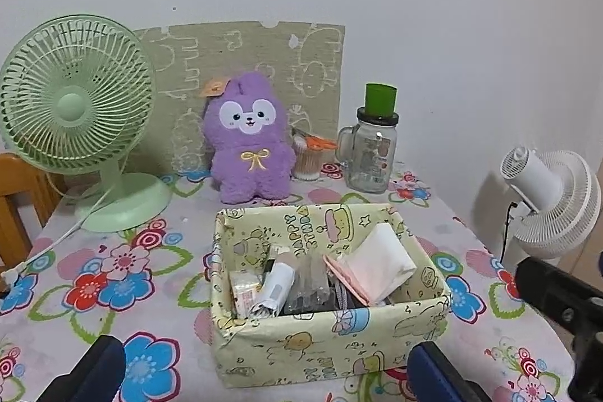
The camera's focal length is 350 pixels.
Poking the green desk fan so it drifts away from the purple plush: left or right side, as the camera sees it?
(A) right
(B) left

A

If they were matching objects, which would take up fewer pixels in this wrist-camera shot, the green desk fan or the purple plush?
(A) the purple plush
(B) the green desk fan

A

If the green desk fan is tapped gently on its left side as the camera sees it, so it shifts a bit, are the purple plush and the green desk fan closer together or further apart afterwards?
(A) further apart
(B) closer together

B

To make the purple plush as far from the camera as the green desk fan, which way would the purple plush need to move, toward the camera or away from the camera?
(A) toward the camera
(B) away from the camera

A

